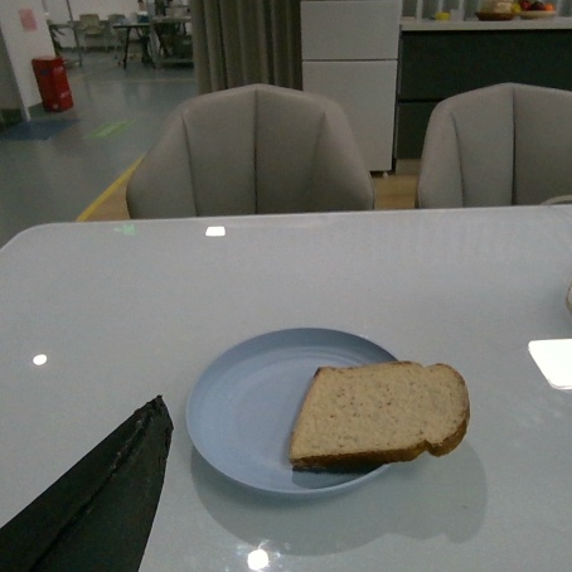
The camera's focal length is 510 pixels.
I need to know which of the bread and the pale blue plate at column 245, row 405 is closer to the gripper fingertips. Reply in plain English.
Closest is the bread.
